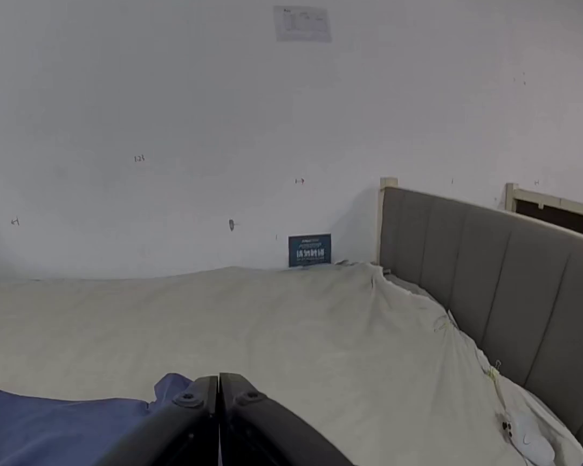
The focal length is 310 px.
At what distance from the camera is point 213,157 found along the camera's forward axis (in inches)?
43.63

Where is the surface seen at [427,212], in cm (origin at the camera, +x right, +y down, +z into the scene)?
(40.7, -6.2, 87.0)

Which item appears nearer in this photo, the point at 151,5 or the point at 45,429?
the point at 45,429

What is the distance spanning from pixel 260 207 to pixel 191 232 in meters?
0.288

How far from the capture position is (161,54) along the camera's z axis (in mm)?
975

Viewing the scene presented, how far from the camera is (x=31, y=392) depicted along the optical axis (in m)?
0.398

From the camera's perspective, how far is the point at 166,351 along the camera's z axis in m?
0.621

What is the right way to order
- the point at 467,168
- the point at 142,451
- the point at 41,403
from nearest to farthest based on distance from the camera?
the point at 142,451
the point at 41,403
the point at 467,168

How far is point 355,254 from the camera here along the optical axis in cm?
130.9

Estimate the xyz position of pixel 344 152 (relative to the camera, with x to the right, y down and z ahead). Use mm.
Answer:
(221, -319, 1207)

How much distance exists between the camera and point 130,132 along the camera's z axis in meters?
1.018

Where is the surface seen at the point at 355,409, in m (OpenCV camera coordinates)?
(0.125, 0.300, 0.475)

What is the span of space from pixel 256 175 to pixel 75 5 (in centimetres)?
109.7

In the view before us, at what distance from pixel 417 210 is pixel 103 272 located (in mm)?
1210

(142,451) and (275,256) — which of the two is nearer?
(142,451)

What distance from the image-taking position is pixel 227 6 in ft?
3.220

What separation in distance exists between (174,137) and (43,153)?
58.0 cm

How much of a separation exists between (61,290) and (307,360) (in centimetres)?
92.0

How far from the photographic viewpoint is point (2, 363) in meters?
0.447

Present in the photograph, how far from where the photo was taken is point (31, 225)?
98.8cm

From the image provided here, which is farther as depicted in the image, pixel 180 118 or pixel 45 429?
pixel 180 118

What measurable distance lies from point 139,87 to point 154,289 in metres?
0.771

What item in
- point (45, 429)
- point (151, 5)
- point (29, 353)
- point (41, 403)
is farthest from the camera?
point (151, 5)
